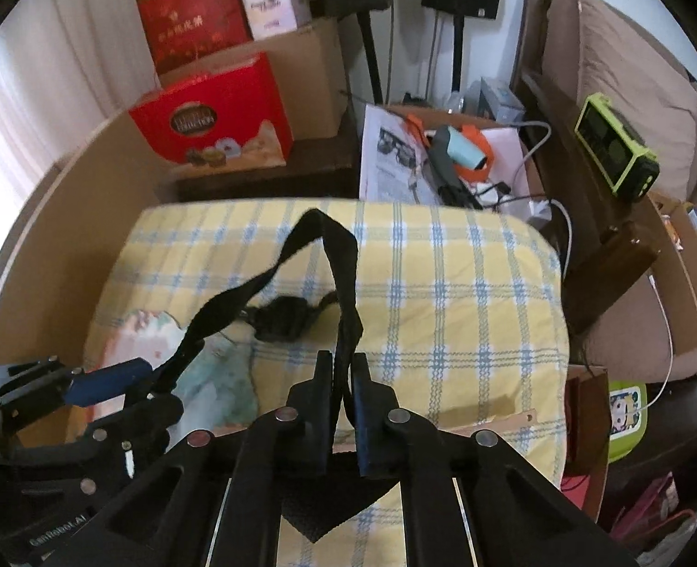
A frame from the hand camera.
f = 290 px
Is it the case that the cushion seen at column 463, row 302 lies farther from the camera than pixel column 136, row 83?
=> no
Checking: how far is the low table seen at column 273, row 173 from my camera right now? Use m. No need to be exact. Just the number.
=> 0.54
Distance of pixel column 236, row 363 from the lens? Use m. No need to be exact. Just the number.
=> 0.17
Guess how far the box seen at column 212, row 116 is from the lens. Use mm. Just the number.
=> 429
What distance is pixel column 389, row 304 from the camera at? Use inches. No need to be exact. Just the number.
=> 7
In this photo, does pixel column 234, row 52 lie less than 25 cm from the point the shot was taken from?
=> no
